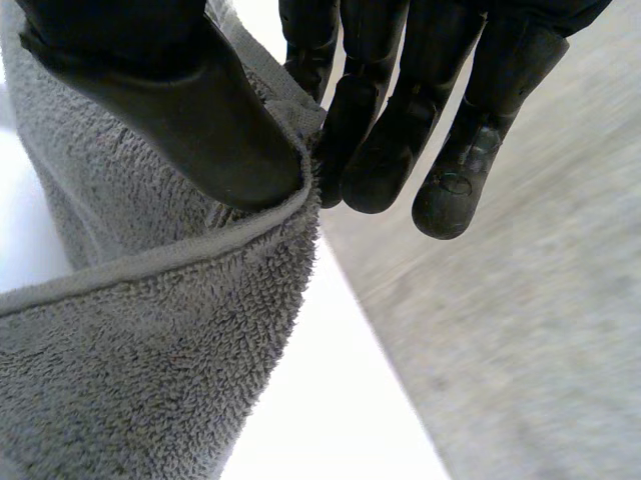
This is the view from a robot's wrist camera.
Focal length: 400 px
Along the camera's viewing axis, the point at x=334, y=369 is 643 millimeters out.
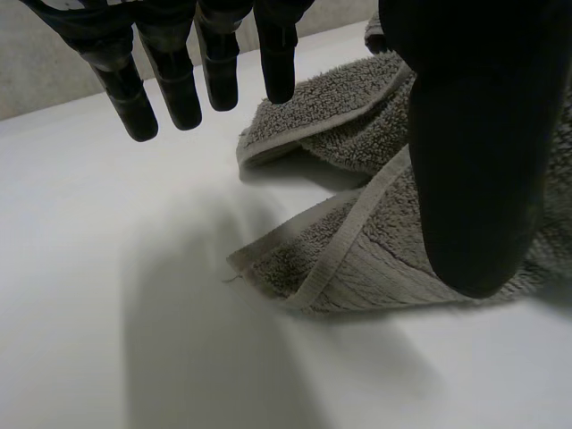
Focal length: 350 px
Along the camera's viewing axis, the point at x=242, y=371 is 189 millimeters out.
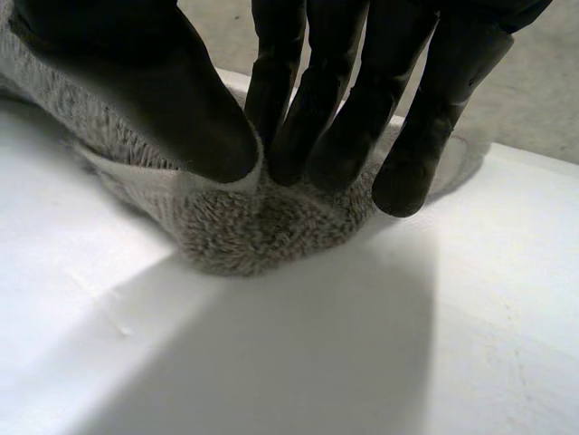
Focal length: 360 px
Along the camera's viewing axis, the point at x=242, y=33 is 695 millimeters out.
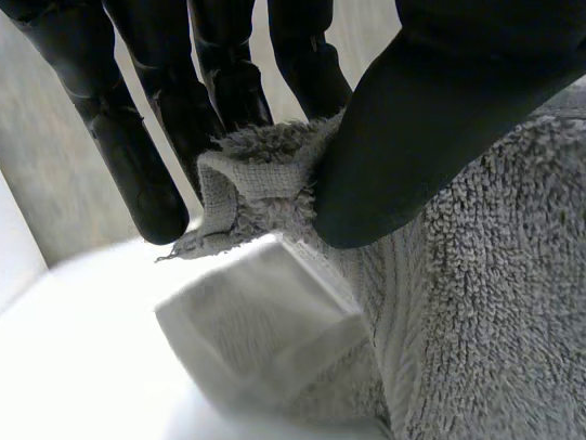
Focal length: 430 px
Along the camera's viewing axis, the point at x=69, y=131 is 621 millimeters out.
